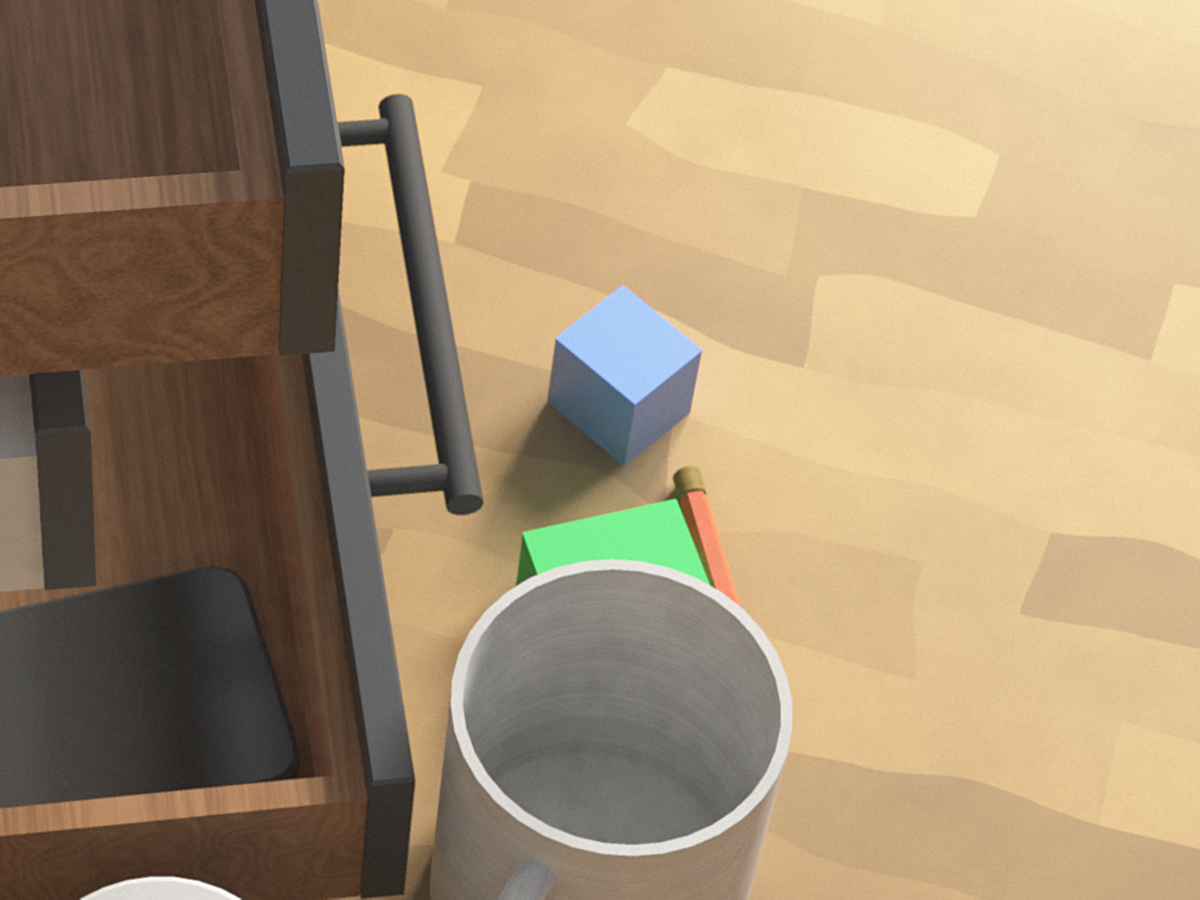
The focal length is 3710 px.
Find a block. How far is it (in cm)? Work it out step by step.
Location: (623, 375)
Edge pixels: (579, 427), (667, 322)
Apparent span = √((667 - 579)² + (427 - 322)²) = 137 px
True span ≈ 4.3 cm
Depth = focal length × true span / apparent span = 3710 × 4.3 / 137 = 116.4 cm
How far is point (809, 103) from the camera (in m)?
1.22
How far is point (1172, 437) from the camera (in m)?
1.16
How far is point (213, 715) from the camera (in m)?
1.03
